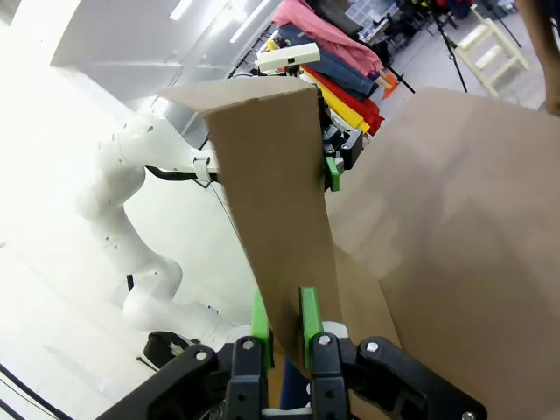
1. the depth at the spot at (261,304)?
14.3cm.
2. Q: distance between the spot at (161,14) and the spot at (485,158)?
305.1cm.
3. Can you measure the spot at (481,114) to the spot at (517,314)?
32.9cm.
4. how far away is the spot at (161,14) from the camera in this shot
238.5cm.
5. Length of the straight line joining the spot at (172,30) and the spot at (433,59)?
329.5cm.
6. How far is the spot at (172,30) from where the picture was taken?
281.0cm.
7. Tell me the distance from the viewpoint to the spot at (481,114).
39.2cm.
8. Guess how far the spot at (485,158) is from the lens.
33.5cm.
